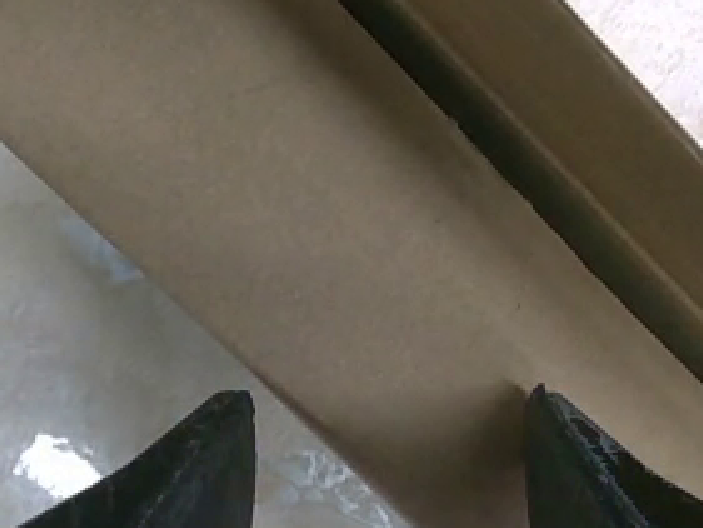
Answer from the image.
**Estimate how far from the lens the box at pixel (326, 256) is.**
About 14.4 cm.

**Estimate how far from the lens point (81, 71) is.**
About 13.8 cm.

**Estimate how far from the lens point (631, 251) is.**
About 14.2 cm.

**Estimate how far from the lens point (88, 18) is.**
About 13.8 cm.

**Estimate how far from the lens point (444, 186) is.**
About 14.7 cm.

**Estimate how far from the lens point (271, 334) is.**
About 14.3 cm.

